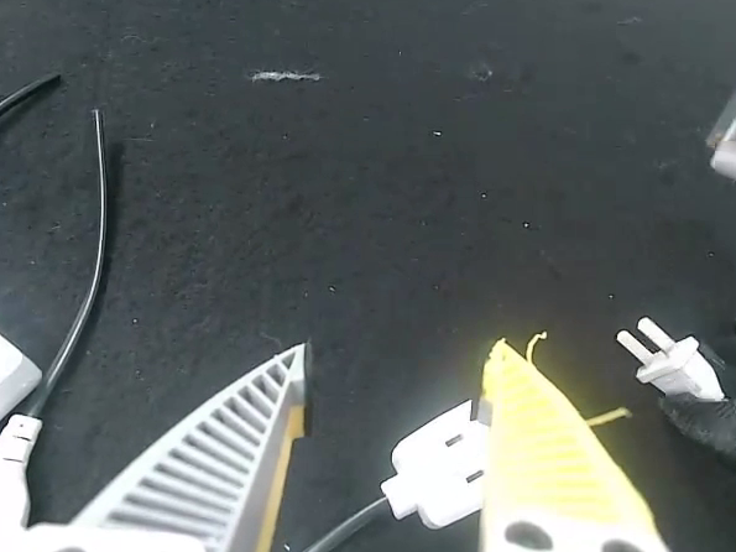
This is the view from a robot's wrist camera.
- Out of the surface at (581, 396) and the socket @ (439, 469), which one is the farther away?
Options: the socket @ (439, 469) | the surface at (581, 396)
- the surface at (581, 396)
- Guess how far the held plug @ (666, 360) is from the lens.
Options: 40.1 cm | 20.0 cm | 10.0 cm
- 20.0 cm
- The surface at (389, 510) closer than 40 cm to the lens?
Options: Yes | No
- Yes
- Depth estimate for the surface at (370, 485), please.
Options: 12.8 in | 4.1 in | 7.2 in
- 7.2 in
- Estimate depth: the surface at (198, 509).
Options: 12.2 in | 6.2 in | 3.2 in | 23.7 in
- 3.2 in
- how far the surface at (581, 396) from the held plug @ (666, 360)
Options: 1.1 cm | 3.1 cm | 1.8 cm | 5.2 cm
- 3.1 cm
